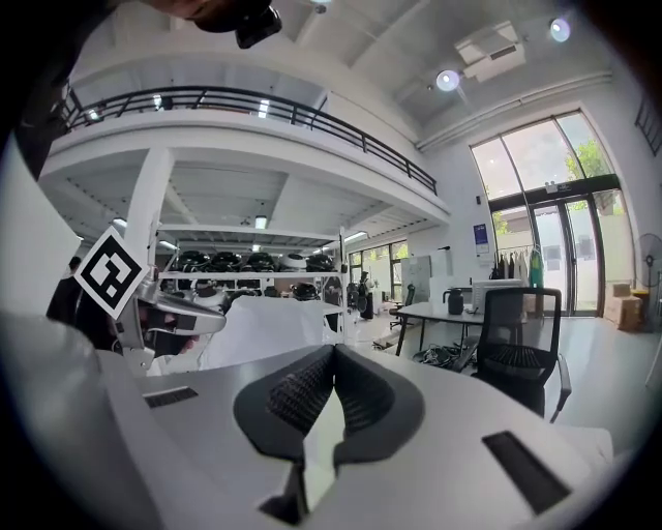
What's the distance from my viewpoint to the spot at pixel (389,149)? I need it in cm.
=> 340.5 cm
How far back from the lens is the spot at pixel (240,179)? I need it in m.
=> 2.484 m
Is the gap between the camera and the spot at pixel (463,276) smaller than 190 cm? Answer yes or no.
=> No
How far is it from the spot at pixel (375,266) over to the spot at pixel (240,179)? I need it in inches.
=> 257.9 in
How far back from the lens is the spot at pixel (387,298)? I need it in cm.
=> 689.3 cm
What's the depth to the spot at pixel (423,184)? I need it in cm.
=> 431.6 cm
